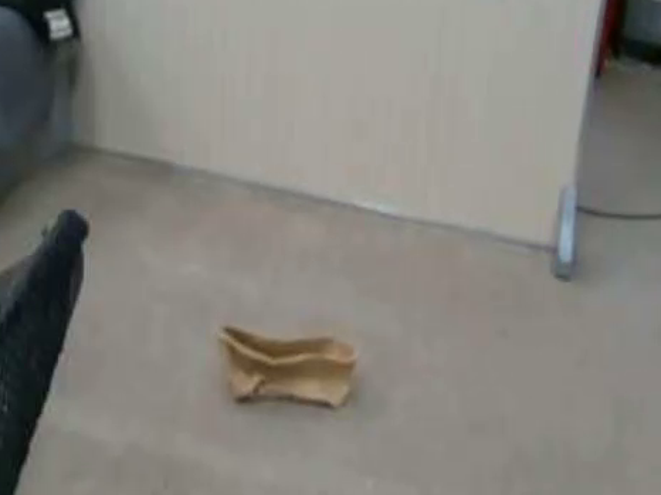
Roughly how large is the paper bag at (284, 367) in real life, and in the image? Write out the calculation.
True span ≈ 18.5 cm
Opposite edges: (224, 361), (354, 376)
Apparent span = √((354 - 224)² + (376 - 361)²) = 131 px
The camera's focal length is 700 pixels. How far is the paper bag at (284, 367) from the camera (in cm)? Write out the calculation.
Depth = focal length · true span / apparent span = 700 · 18.5 / 131 = 98.9 cm
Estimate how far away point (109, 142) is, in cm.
173.4
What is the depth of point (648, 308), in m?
1.39
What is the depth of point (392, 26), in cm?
154.2
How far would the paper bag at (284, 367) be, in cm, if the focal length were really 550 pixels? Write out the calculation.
Depth = focal length · true span / apparent span = 550 · 18.5 / 131 = 77.7 cm
